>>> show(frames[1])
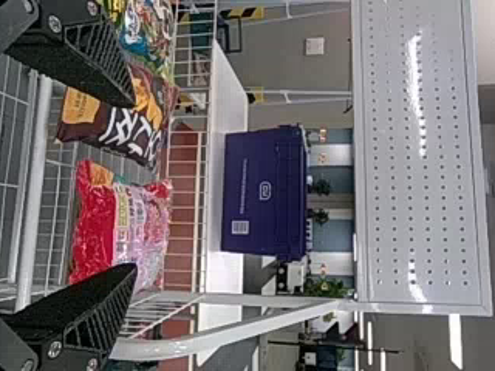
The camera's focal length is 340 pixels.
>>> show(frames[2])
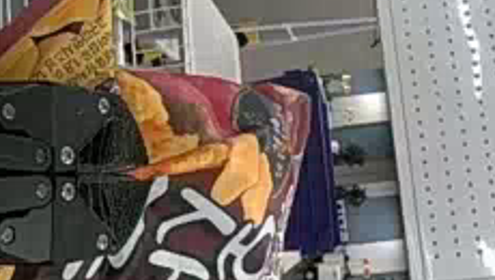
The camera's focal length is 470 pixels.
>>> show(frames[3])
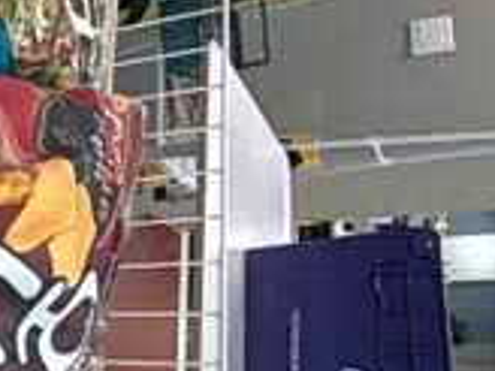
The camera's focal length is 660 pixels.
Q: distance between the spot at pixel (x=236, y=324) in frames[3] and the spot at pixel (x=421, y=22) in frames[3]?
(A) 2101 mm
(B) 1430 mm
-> B
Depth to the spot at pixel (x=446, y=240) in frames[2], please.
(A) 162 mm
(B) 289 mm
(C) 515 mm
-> C
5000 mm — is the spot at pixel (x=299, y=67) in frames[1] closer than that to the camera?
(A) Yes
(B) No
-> A
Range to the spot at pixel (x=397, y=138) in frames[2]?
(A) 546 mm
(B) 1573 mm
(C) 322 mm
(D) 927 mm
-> A
